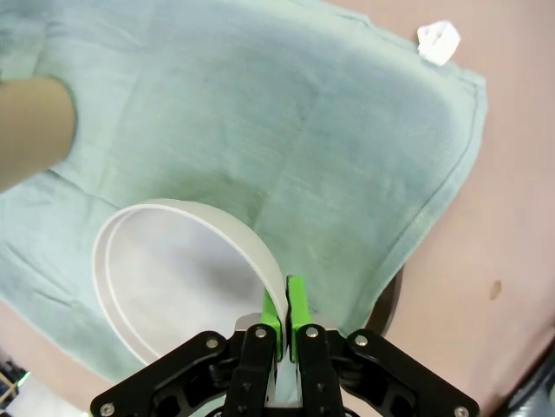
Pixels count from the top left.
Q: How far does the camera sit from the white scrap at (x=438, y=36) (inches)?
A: About 6.0 in from the camera.
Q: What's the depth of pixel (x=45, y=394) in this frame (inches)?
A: 14.5 in.
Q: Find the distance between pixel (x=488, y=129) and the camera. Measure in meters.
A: Its depth is about 0.166 m.
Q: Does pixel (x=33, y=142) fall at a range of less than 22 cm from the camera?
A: yes
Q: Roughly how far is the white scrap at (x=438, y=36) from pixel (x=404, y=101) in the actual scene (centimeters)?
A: Close to 5.7 cm.
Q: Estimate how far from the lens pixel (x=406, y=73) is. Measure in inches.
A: Close to 5.7 in.
